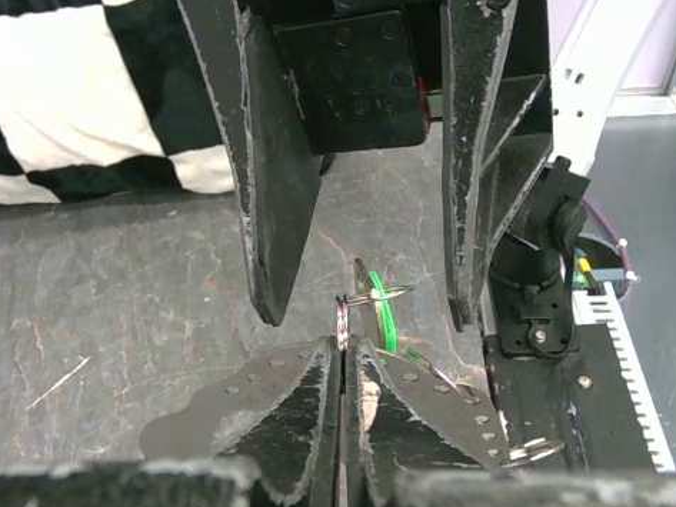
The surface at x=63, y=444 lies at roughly 52 cm from the camera.
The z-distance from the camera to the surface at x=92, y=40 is 57 cm.
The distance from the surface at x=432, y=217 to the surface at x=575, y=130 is 22 cm.
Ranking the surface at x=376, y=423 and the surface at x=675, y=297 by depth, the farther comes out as the surface at x=675, y=297.
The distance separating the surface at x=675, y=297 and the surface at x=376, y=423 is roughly 57 cm.
